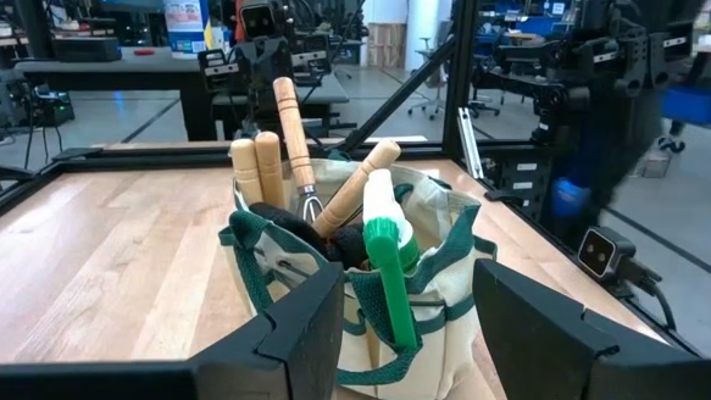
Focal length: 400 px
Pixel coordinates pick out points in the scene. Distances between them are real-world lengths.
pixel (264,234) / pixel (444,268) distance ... 11.4 centimeters
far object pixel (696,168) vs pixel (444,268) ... Pixel (696,168)
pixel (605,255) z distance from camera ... 41.4 centimeters
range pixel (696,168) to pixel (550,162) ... 385.1 centimeters
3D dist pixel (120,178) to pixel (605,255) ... 73.5 centimeters
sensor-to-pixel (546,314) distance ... 7.0 centimeters
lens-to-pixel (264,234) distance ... 25.2 centimeters
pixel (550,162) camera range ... 86.5 centimeters
